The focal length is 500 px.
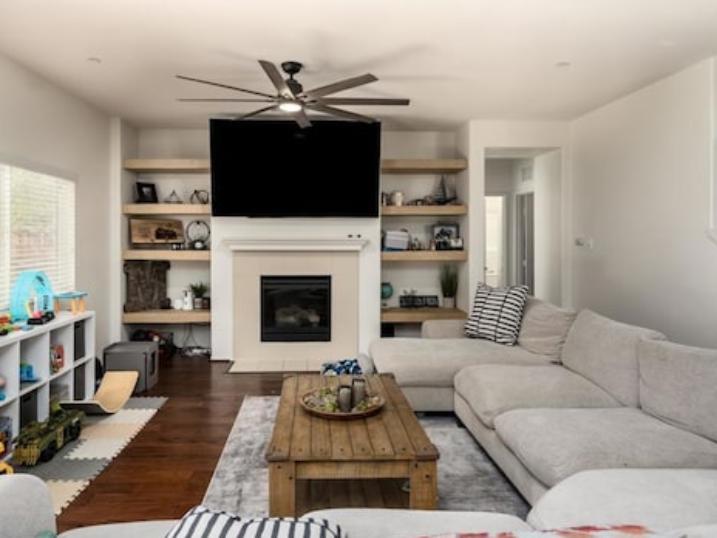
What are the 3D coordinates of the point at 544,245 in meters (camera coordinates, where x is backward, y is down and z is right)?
(-6.26, -0.30, 2.25)

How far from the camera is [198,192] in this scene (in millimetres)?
5645

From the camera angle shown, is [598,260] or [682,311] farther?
[598,260]

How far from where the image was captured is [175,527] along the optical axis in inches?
54.5

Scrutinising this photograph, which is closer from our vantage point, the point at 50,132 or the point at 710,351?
the point at 710,351

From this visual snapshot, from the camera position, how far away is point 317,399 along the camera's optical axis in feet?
9.10

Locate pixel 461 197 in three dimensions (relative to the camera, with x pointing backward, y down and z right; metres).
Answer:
(-5.91, -0.84, 1.18)

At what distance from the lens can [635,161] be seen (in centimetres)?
460

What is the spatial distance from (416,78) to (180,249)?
3210 millimetres

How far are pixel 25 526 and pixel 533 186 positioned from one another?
21.5 feet

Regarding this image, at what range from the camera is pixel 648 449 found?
7.04 feet

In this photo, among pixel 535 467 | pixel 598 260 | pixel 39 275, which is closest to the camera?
pixel 535 467

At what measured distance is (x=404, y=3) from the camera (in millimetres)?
2740

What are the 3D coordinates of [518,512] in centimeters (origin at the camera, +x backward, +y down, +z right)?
(-243, 114, 74)

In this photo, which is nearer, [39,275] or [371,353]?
[39,275]

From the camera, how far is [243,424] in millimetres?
3548

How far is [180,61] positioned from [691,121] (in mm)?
3854

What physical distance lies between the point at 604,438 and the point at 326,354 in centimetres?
364

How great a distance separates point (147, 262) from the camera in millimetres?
5575

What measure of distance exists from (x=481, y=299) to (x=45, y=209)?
12.3 feet

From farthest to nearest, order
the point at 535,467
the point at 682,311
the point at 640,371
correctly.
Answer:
the point at 682,311
the point at 640,371
the point at 535,467

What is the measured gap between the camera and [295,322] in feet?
18.3

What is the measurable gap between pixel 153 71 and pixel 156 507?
3.08 meters
